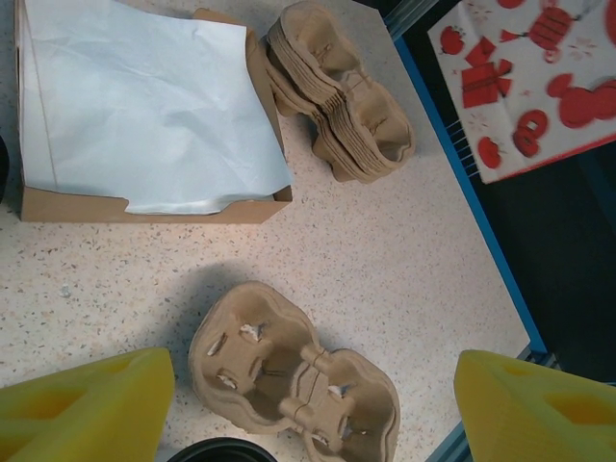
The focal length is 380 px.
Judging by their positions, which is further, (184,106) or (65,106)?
(184,106)

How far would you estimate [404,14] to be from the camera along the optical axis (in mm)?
769

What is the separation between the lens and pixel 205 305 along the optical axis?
32.6 cm

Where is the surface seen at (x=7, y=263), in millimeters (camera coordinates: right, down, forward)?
(-205, 22, 253)

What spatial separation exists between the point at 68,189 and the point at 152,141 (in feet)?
0.250

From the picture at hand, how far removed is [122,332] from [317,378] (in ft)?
0.522

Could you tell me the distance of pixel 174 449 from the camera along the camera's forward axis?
0.273m

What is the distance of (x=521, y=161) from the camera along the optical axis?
452 millimetres

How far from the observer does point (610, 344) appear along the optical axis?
0.623 meters

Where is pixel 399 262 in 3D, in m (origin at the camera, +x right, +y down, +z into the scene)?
(0.125, 0.043, 0.510)

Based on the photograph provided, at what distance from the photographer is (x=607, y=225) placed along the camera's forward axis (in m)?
0.601

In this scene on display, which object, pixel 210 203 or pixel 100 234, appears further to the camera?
pixel 210 203

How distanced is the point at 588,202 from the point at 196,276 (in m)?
0.638

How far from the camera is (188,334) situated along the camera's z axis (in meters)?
0.309

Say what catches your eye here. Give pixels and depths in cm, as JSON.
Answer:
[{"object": "brown pulp cup carrier", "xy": [289, 372], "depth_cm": 31.4}]

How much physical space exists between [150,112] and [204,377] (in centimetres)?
22.3

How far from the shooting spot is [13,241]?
0.852ft

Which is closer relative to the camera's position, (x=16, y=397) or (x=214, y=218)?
(x=16, y=397)
